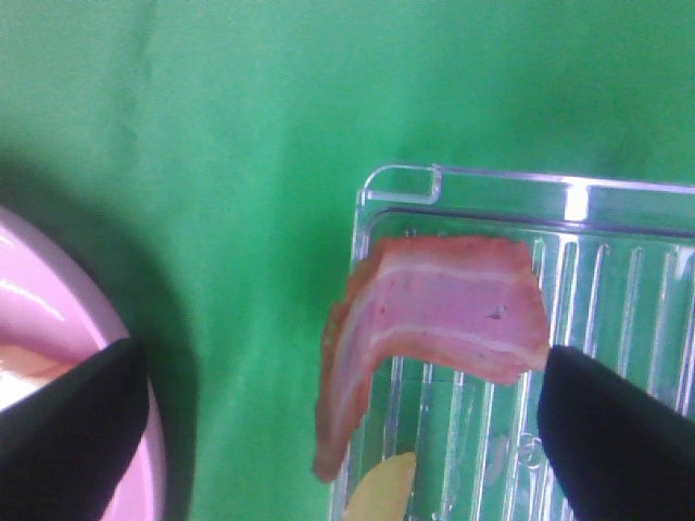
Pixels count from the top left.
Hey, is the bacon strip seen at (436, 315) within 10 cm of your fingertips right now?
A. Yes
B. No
A. Yes

